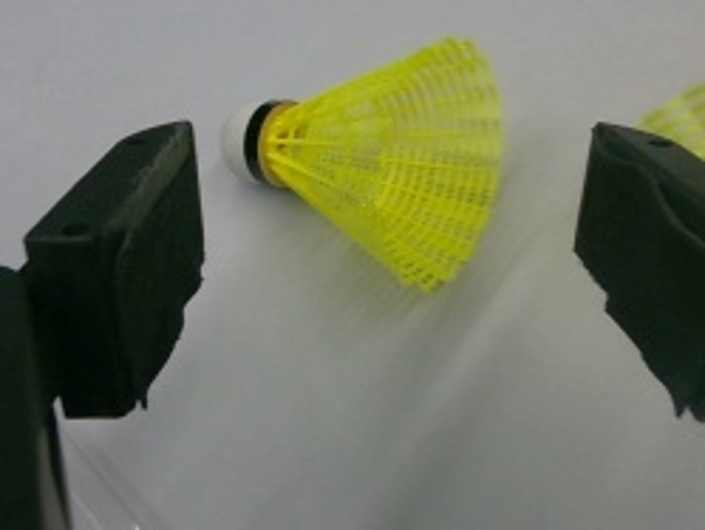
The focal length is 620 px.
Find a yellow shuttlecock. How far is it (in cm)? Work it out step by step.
Location: (383, 148)
Edges: (348, 84), (415, 286)
Size in pixels = √((415 − 348)² + (286 − 84)²) = 213 px
Actual size ≈ 5.8 cm
Distance = focal length × actual size ÷ size in pixels = 620 × 5.8 ÷ 213 = 16.9 cm
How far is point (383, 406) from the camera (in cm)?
15.6
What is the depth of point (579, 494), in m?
0.14
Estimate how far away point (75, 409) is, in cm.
7.8
